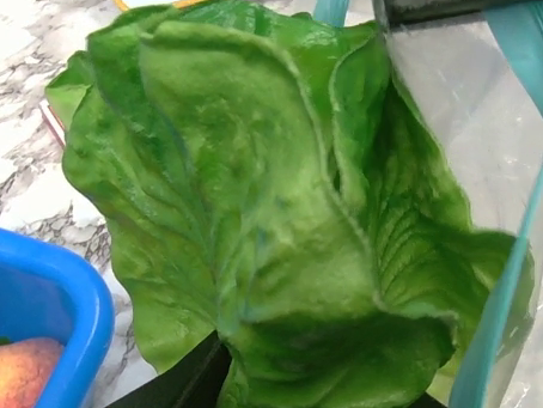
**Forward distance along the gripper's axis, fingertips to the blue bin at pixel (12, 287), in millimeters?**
approximately 88 millimeters

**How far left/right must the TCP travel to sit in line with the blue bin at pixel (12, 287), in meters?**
0.148 meters to the left

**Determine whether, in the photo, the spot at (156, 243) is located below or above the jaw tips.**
above

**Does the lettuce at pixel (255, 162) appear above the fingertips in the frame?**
yes

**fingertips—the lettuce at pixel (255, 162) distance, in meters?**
approximately 0.077 meters

